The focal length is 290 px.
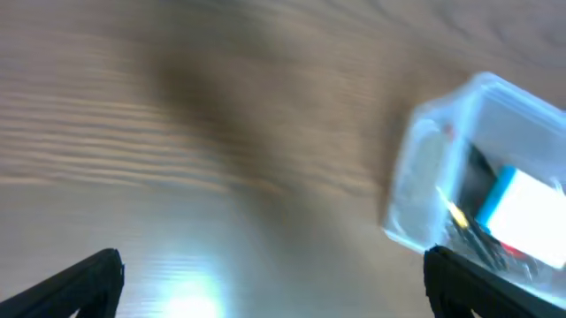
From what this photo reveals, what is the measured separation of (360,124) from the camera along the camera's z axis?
0.343m

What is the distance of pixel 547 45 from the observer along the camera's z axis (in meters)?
0.439

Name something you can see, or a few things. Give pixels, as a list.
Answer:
- clear plastic rectangular container (416, 177)

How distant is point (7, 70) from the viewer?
25.3cm

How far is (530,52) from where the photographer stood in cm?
42.9

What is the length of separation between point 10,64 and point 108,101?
0.084 meters

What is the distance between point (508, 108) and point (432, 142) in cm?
14.4

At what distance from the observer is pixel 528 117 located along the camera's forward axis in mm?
417

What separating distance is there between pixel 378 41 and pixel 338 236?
243 mm

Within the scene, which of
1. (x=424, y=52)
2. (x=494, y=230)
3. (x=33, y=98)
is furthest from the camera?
(x=424, y=52)

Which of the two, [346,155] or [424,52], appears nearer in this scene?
[346,155]

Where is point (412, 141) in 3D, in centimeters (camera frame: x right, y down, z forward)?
(16.1, -2.3, 36.2)

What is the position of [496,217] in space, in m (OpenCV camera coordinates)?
(0.256, 0.071, 0.344)

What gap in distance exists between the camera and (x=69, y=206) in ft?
0.852

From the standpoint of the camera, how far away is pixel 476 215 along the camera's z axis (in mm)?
368

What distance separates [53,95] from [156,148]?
0.101 metres

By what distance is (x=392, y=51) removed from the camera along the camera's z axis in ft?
1.187

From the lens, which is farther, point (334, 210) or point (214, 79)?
point (334, 210)
